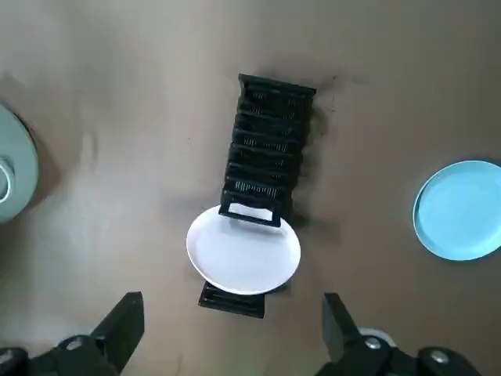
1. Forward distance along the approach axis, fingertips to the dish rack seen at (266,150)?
About 370 mm
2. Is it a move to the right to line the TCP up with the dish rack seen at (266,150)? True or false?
True
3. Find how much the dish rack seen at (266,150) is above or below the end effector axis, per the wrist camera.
Up by 79 mm
